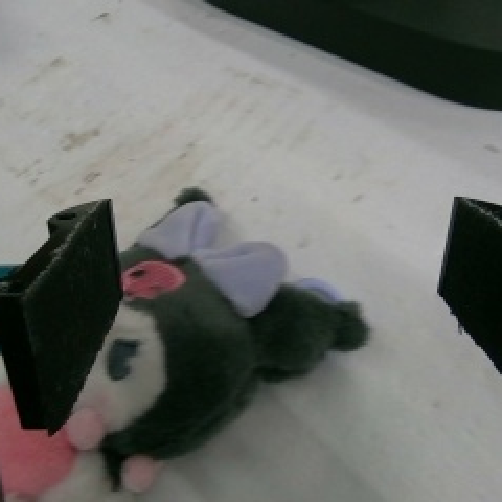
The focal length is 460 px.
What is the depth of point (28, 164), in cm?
23.4
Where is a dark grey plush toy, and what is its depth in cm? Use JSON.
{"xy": [220, 329], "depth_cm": 12.3}
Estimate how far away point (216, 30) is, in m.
0.275
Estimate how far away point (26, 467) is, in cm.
11.8
